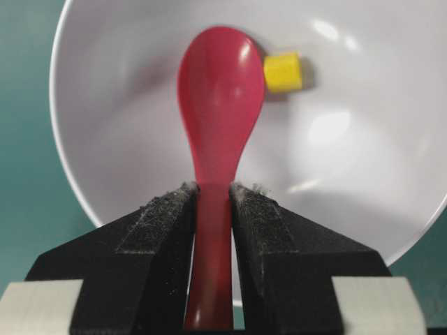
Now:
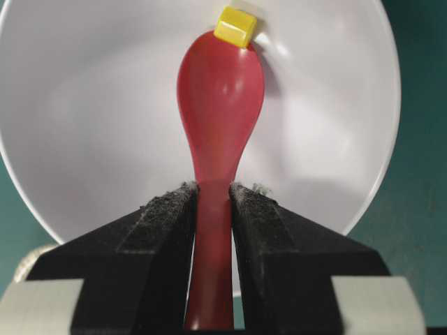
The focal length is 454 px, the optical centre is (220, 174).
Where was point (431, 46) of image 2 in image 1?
out of view
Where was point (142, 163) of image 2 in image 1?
hidden
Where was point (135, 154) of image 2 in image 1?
hidden
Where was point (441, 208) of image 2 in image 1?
out of view
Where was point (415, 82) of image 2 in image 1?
out of view
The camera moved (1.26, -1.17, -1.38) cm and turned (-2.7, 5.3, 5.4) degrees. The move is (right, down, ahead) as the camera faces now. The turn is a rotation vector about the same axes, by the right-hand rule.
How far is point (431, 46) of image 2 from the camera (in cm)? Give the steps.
Same point in image 1: out of view, so can't triangulate
Estimated depth ~ 21.5 cm
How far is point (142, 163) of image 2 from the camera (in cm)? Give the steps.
Same point in image 1: hidden, so can't triangulate
Estimated depth ~ 23.8 cm
